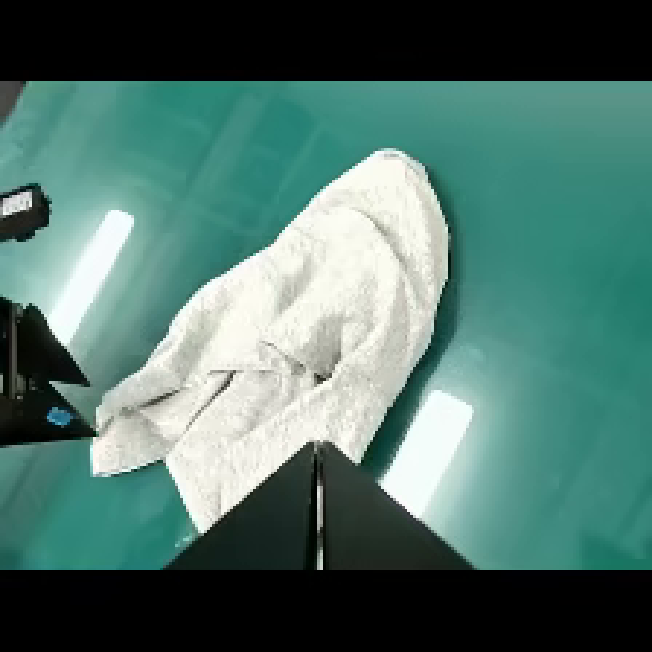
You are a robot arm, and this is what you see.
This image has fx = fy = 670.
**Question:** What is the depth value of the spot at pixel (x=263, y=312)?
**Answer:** The depth is 54.9 centimetres.

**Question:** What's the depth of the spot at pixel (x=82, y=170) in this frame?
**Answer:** About 75.9 centimetres from the camera.

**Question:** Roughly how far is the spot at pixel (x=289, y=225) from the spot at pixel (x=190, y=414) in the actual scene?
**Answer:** Somewhere around 18.6 centimetres.

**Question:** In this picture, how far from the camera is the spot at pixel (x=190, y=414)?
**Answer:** That's 57.5 centimetres.

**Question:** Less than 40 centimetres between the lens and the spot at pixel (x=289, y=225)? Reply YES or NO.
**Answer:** NO

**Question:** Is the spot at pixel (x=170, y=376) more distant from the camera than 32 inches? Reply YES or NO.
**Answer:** NO

